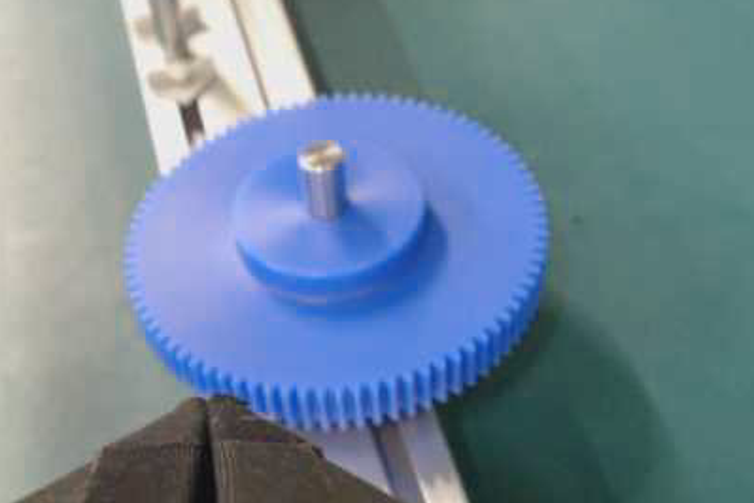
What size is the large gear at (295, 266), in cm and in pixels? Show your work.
Actual size ≈ 11.8 cm
Edges: (126, 287), (547, 237)
Apparent size = √((547 − 126)² + (287 − 237)²) = 424 px
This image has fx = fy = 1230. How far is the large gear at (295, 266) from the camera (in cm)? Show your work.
Distance from the camera = focal length × actual size ÷ apparent size = 1230 × 11.8 ÷ 424 = 34.2 cm
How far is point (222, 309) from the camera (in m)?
0.342
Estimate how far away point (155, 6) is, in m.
0.435
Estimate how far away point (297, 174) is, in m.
0.355
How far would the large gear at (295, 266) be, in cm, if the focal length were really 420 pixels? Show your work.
Distance from the camera = focal length × actual size ÷ apparent size = 420 × 11.8 ÷ 424 = 11.7 cm
